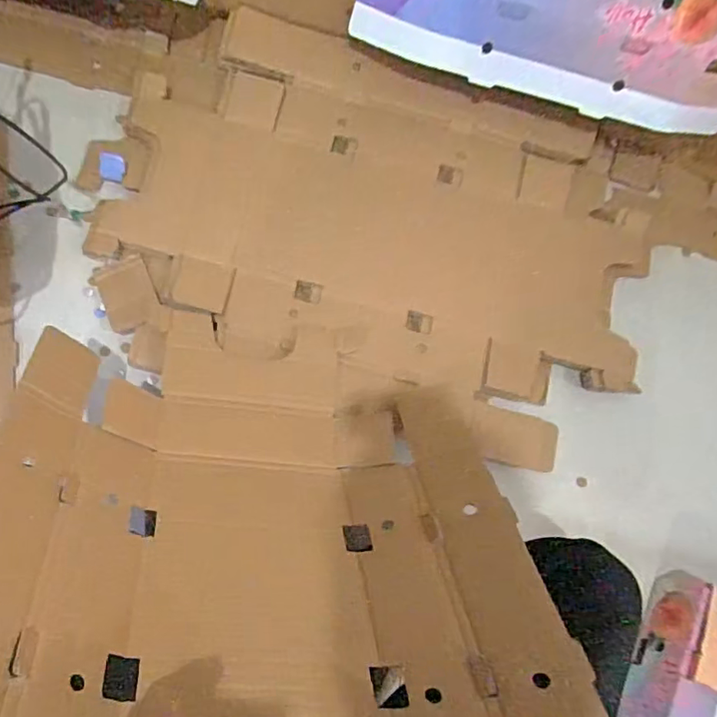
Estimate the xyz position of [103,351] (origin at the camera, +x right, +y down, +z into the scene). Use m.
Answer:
(-0.384, -0.009, 0.750)

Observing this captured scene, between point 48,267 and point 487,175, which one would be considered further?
point 487,175

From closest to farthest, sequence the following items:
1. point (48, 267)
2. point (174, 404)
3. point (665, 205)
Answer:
point (174, 404) → point (48, 267) → point (665, 205)

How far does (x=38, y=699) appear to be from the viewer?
0.33 m

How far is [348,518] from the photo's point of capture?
642mm

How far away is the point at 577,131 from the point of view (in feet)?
3.22

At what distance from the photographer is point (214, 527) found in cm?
57.8

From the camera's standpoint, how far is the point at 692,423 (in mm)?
1020

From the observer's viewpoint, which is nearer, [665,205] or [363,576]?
[363,576]

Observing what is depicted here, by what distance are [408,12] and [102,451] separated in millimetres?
737

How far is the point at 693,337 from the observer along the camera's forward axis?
40.29 inches

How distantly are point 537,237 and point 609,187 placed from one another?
0.16m

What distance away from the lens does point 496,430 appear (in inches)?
33.05

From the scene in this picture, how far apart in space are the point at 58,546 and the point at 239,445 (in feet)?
0.93

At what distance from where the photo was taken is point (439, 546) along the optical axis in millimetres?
606

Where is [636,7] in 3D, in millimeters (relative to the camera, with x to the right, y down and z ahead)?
(341, -436, 869)

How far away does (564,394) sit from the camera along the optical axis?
898mm

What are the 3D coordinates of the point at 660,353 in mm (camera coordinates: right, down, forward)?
(477, 11, 998)

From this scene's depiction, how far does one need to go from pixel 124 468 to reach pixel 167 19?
740 millimetres

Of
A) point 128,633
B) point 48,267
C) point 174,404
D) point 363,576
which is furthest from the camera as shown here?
point 48,267

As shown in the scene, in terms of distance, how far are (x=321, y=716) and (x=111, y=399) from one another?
0.42m

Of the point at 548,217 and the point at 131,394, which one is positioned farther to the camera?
the point at 548,217

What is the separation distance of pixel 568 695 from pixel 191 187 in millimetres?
794
